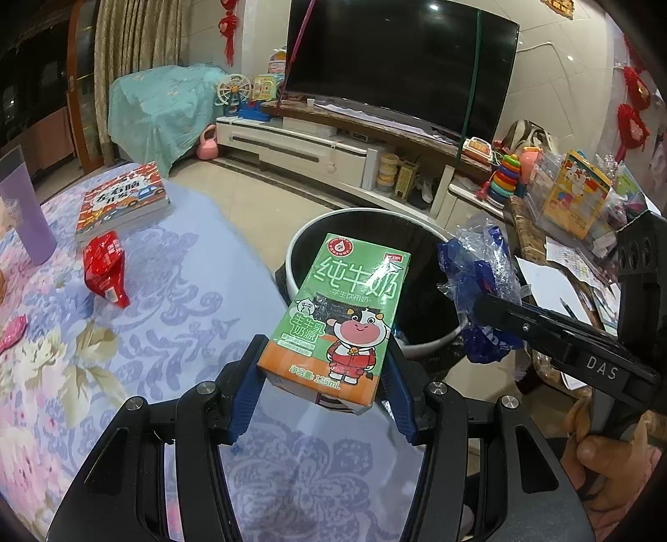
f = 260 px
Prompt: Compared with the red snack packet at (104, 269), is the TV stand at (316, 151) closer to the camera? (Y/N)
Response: N.

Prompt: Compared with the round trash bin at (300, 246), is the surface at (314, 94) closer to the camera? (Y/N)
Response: N.

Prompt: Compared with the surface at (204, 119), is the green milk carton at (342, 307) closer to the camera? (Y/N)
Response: Y.

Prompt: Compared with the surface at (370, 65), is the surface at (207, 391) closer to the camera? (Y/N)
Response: Y.

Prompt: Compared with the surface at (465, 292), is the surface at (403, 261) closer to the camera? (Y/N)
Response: Y.

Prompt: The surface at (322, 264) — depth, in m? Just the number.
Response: 0.127

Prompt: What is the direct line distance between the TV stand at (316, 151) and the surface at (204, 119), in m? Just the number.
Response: 0.948

